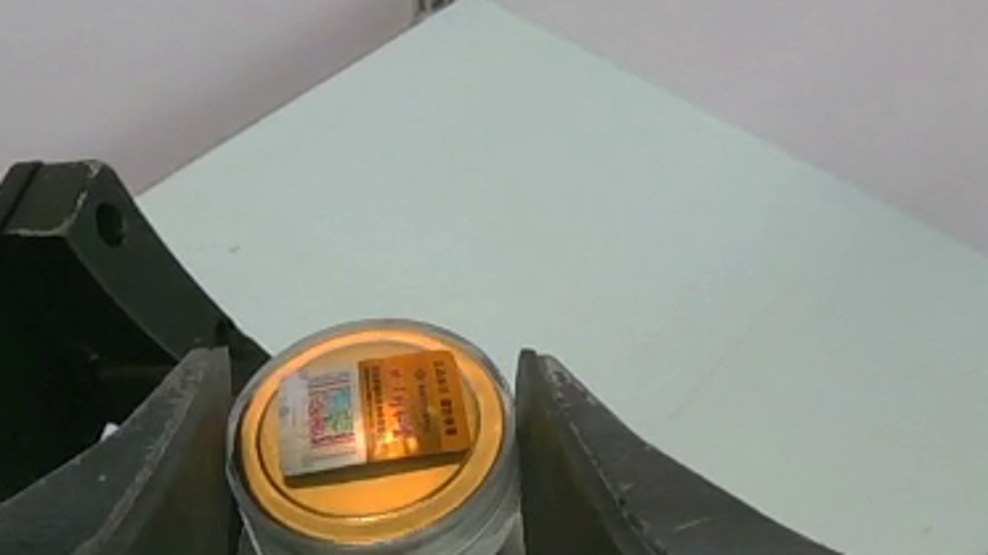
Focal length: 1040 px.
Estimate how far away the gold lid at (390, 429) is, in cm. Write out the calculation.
True size ≈ 3.6 cm
Opposite edges: (243, 466), (504, 401)
Size in pixels = √((504 - 243)² + (466 - 401)²) = 269 px
Distance = focal length × true size / size in pixels = 1040 × 3.6 / 269 = 13.9 cm
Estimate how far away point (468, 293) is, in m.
0.746
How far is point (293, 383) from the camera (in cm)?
14.7
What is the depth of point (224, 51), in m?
0.893
